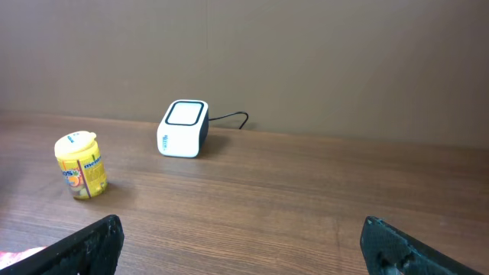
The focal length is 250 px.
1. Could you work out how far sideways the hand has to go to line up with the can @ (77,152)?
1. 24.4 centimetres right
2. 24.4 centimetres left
2
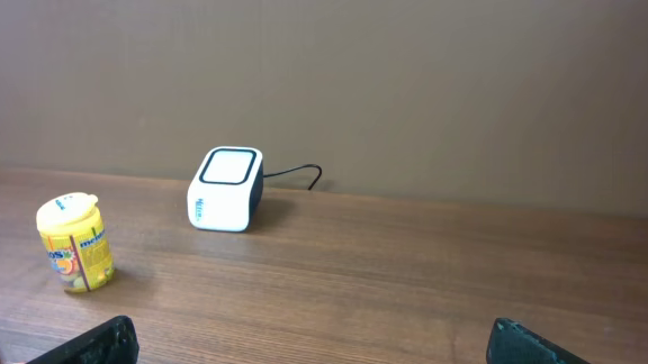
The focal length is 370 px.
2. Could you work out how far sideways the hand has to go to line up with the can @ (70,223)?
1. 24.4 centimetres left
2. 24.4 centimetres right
1
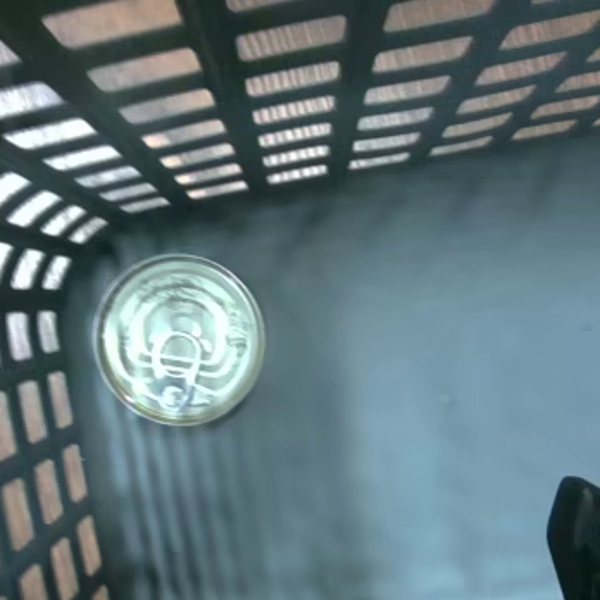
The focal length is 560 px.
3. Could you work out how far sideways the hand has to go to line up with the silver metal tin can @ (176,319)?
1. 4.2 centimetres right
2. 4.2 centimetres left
2
